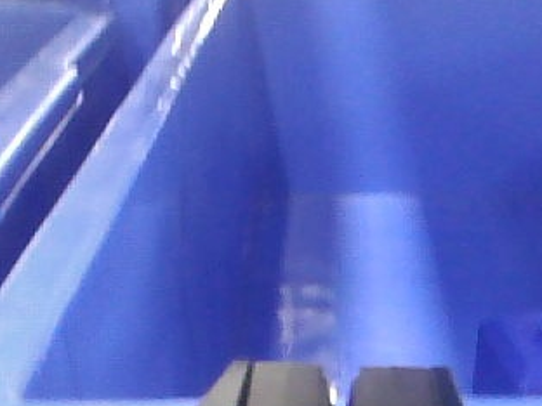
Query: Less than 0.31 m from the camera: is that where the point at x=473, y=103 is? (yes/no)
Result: No.
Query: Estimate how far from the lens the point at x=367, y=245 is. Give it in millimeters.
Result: 555 mm.
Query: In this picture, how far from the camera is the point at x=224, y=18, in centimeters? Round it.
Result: 47 cm.
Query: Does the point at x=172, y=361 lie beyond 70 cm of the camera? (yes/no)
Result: No.
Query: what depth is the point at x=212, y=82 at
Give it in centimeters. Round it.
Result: 42 cm.
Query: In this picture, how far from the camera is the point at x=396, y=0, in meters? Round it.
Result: 0.57 m.
